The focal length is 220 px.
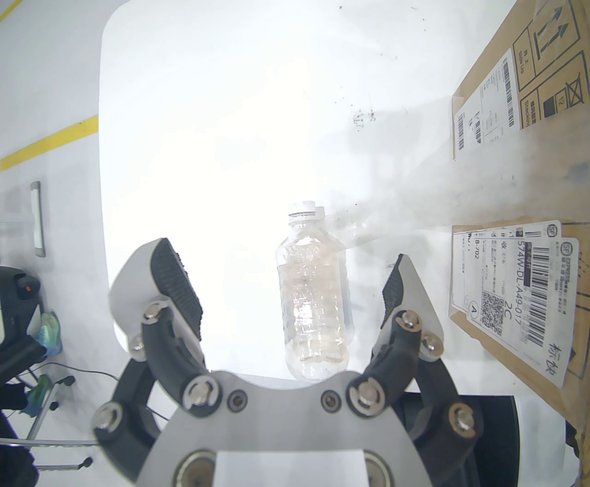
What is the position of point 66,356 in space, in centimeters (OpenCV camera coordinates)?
(-140.1, 69.7, 128.1)

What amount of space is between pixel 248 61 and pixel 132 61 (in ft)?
0.652

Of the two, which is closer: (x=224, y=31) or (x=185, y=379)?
(x=185, y=379)

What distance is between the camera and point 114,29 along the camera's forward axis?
1.048 feet

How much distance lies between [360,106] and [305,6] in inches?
5.82

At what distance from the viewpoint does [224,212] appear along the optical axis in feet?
0.953

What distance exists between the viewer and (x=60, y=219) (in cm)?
122.4

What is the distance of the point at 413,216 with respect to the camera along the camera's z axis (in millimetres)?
235

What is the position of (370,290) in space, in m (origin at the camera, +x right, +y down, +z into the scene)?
(0.095, 0.051, 0.251)

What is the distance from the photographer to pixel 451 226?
8.93 inches

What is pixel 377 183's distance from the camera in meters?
0.242

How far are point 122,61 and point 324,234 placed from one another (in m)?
0.416

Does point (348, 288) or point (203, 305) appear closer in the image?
point (348, 288)

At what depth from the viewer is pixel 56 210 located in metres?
1.231

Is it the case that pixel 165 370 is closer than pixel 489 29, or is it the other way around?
pixel 165 370

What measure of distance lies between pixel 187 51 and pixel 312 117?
0.209m

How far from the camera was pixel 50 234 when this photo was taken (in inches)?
49.32

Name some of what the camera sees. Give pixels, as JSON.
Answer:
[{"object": "clear plastic bottle", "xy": [311, 295]}]
